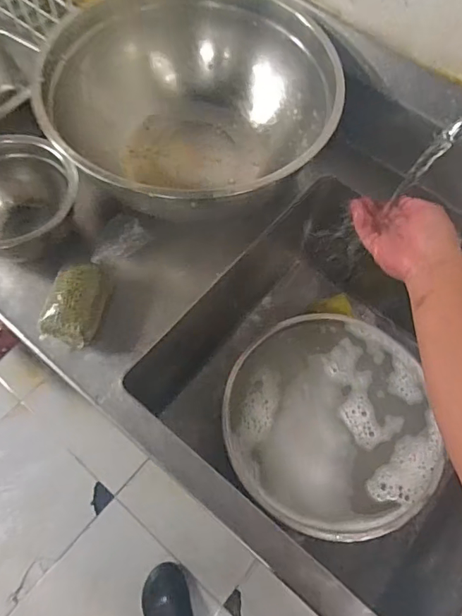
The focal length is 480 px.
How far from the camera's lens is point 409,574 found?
2.110 feet

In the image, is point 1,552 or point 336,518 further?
point 1,552

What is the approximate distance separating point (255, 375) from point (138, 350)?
0.643ft

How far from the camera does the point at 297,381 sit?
2.351ft

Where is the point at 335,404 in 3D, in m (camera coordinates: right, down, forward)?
(0.153, 0.142, 0.703)

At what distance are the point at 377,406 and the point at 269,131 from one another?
0.46 m

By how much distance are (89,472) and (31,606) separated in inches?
12.49

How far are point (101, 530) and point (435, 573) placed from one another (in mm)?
872

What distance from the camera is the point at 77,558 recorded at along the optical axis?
46.90 inches

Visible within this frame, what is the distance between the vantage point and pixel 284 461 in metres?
0.66

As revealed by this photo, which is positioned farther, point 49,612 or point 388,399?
point 49,612

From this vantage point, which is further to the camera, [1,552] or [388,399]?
[1,552]

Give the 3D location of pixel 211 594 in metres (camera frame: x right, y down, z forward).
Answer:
(-0.047, 0.705, 1.180)

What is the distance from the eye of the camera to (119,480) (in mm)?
1257

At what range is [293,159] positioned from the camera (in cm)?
79.6

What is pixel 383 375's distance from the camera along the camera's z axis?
721mm

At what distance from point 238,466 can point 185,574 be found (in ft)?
2.28

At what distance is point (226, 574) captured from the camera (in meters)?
1.19

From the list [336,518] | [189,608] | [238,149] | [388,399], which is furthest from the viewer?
[189,608]

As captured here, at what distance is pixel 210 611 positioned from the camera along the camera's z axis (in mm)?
1127

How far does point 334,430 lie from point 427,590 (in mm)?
228

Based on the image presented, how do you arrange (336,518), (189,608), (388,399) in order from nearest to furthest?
(336,518)
(388,399)
(189,608)

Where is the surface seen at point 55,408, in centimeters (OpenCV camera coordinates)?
(-48.4, 27.6, 131.8)
